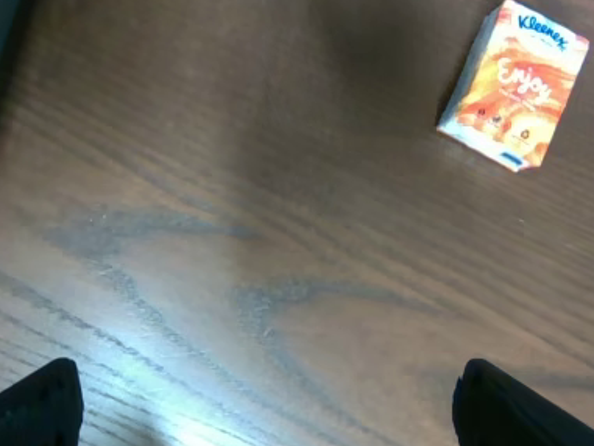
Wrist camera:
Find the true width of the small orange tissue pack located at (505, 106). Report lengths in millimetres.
52 mm
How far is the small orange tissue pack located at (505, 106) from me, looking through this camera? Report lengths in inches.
9.7 in
